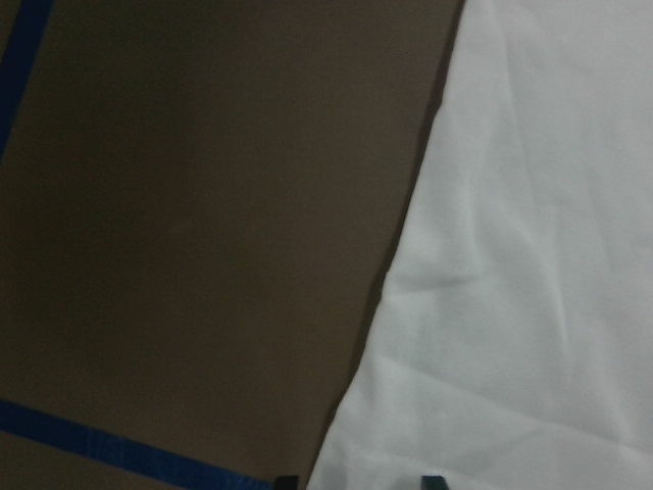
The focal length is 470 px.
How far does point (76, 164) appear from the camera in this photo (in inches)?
6.29

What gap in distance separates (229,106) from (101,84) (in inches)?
1.71

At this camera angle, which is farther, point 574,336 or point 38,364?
point 574,336

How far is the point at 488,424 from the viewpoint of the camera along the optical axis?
0.579 ft

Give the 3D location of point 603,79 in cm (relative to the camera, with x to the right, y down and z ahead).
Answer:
(10.7, -6.5, 18.3)

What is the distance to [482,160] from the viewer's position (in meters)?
0.178

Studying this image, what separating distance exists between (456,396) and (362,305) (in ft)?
0.163

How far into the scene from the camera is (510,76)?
0.181 meters

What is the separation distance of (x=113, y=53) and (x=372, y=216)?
0.105 metres

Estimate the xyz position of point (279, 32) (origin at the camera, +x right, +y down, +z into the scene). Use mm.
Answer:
(-17, -76, 167)

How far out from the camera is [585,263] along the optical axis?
0.185 m

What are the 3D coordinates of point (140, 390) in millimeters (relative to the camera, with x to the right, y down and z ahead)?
(-62, 47, 158)

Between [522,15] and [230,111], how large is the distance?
0.384 feet

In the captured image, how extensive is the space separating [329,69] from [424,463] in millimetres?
147

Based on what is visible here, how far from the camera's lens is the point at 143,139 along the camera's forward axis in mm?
162

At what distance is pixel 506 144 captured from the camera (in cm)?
18.1

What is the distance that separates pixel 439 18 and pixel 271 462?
0.169m

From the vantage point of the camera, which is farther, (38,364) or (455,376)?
(455,376)

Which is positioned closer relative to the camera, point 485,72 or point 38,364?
point 38,364

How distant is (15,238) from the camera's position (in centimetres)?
15.7

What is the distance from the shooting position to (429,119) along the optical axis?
0.566 ft
